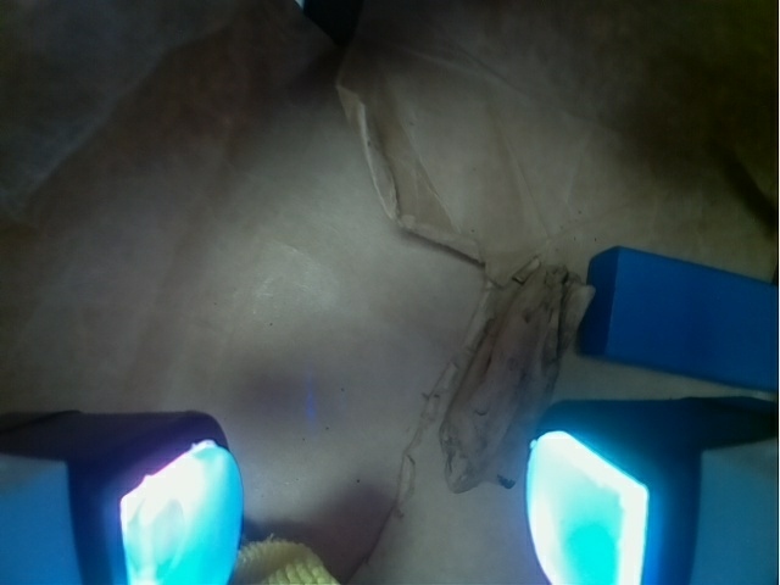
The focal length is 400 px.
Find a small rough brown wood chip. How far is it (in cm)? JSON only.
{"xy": [506, 372], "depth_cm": 9.7}
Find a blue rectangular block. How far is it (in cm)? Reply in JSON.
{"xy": [683, 315], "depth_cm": 9.9}
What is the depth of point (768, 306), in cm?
9.8
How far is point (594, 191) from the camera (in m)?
0.116
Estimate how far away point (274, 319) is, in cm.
11.2
